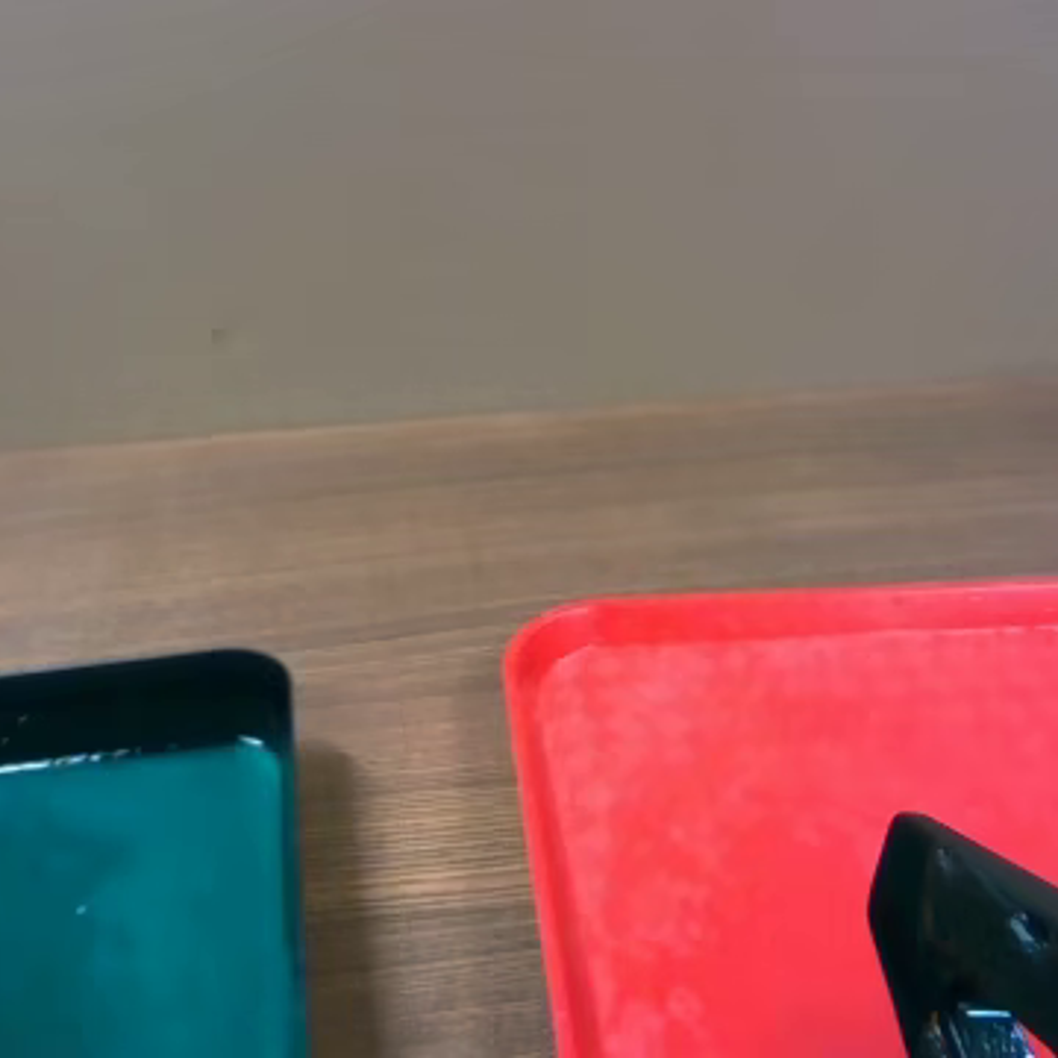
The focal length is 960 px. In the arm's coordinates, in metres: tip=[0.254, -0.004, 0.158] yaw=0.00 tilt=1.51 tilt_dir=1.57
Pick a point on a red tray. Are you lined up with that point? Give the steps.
Red tray: pixel (871, 768)
Going straight down, the gripper lands: below the picture
Error right in the picture ≈ 0.153 m
Error up in the picture ≈ 0.179 m
Picture right, in the arm's axes = (cos(yaw), sin(yaw)) = (cos(0.00), sin(0.00)) = (1.000, 0.000)
Picture up, in the arm's axes = (-sin(yaw), cos(yaw)) = (0.000, 1.000)
Move = error right × picture right + error up × picture up = 0.153 × (1.000, 0.000) + 0.179 × (0.000, 1.000) = (0.153, 0.179) m
Goal = tip + move = (0.254, -0.004) + (0.153, 0.179) = (0.407, 0.175) m
Length of the move = √(0.153² + 0.179²) = 0.235 m
Lined up (within 0.02 m)? 0.235 ≥ 0.02, so no
